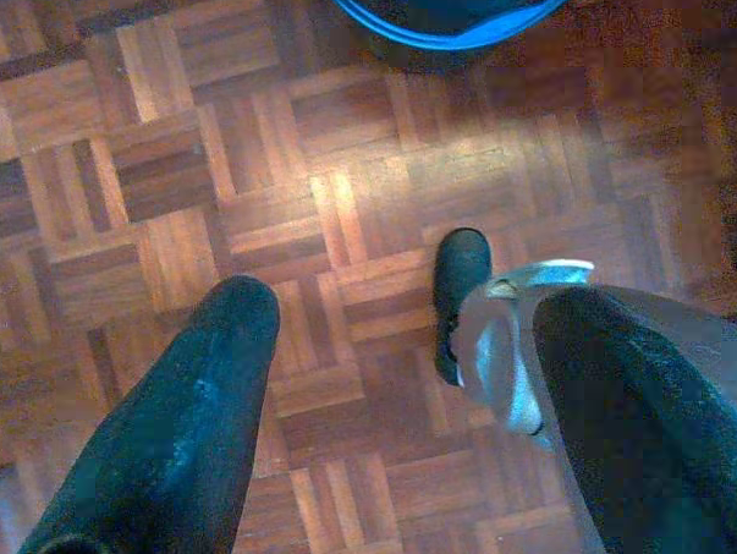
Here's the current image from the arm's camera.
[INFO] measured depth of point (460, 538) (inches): 25.7
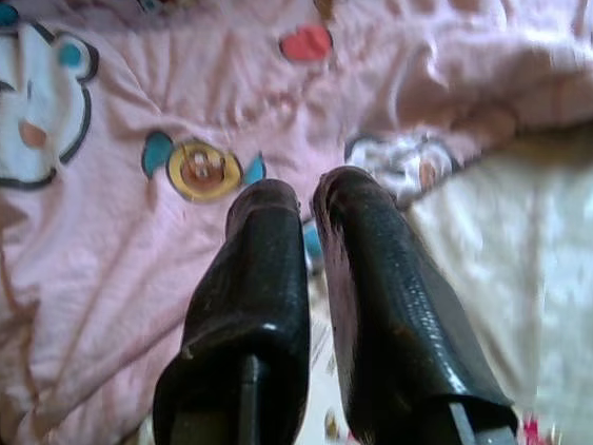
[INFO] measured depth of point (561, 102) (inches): 17.0
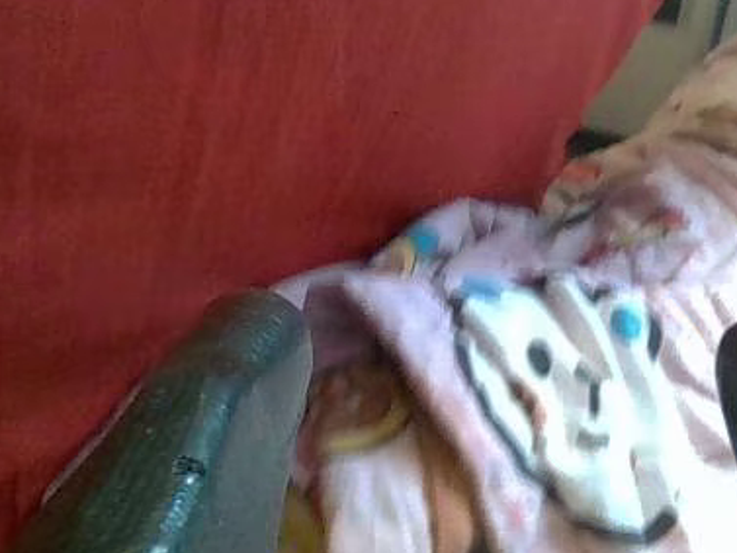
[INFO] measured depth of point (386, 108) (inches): 17.8
